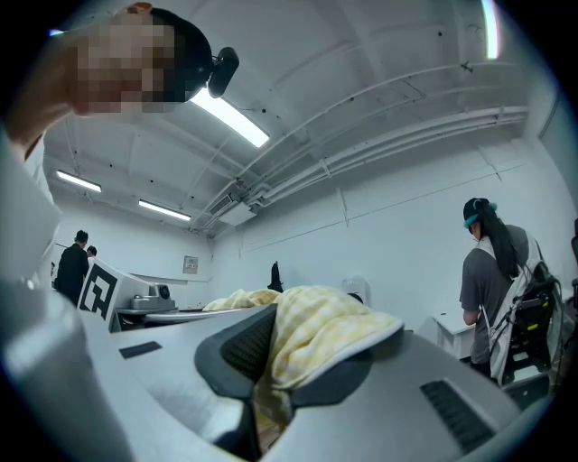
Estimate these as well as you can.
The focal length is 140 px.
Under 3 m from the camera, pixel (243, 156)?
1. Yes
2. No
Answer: 1.
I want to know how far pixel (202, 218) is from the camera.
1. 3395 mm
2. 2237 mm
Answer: 1.
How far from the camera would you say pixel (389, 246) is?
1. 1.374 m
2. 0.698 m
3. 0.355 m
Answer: 1.
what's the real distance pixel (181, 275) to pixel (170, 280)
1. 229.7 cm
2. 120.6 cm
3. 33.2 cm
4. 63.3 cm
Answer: 3.
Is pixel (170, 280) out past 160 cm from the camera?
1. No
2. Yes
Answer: 2.
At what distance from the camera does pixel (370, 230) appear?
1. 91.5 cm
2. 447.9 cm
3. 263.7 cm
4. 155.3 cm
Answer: 4.
